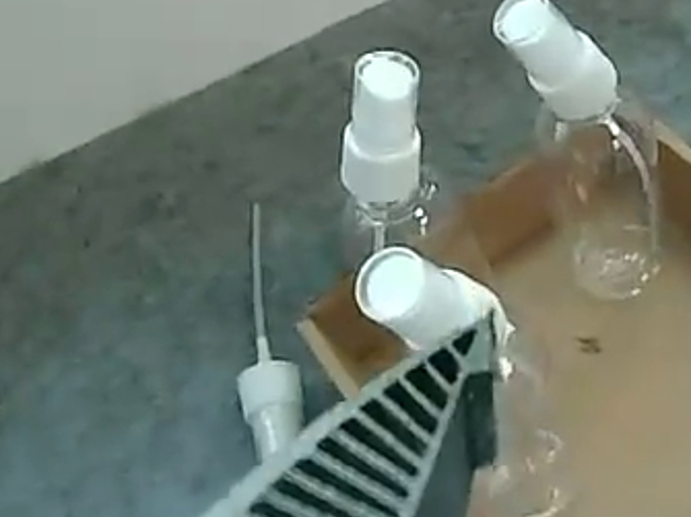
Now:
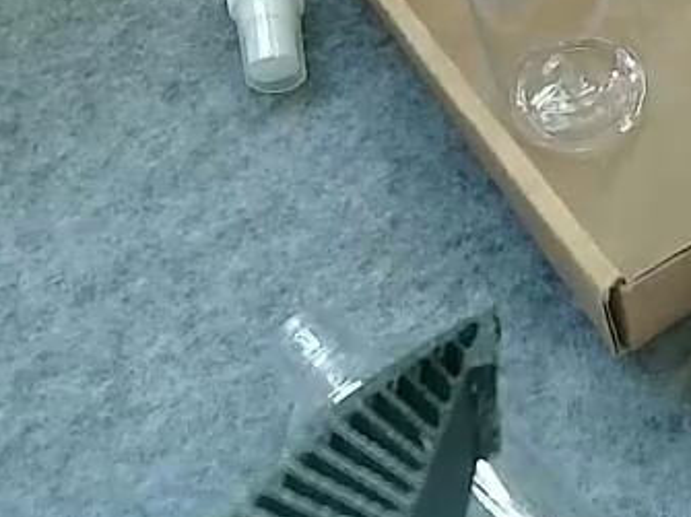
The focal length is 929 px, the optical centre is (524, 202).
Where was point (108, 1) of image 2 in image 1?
[140, 401]
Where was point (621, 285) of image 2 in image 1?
out of view
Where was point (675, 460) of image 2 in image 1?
out of view
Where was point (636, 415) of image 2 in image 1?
out of view
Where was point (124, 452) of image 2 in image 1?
out of view
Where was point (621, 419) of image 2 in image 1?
out of view
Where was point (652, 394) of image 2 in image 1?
out of view
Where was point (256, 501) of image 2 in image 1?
on the gripper
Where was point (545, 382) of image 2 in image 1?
out of view
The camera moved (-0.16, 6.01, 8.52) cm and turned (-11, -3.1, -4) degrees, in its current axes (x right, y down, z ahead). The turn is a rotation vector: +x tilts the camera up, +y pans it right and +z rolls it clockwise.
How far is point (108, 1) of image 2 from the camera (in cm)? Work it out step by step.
Match in image 1: (140, 401)
Lens distortion: small
Without the rotation = (140, 401) rotated by (11, 3.1, 4) degrees = (198, 193)
Disparity in y = 193 − 1 = 192 px
Pixels from centre = 193 − 202 = -9 px
Depth = (focal length × move down − pixels from centre × move ahead) / disparity = (929 × 6.01 − (-9) × 8.52) / 192 = (5583.29 − (-76.68)) / 192 = 5659.97 / 192 = 29.5 cm
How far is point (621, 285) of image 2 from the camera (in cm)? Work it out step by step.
Match in image 1: out of view, so can't triangulate
Estimated depth ≈ 18.4 cm
